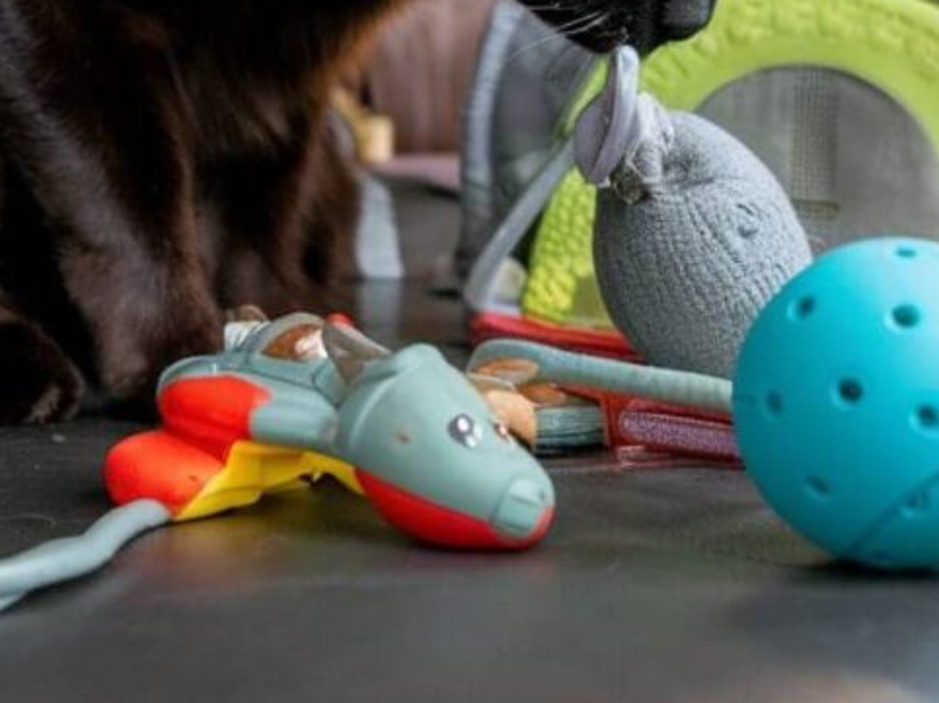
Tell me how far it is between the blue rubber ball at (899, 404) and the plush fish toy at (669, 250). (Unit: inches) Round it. 6 in
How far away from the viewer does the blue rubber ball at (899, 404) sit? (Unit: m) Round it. 0.74 m
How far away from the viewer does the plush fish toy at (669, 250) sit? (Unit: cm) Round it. 89 cm
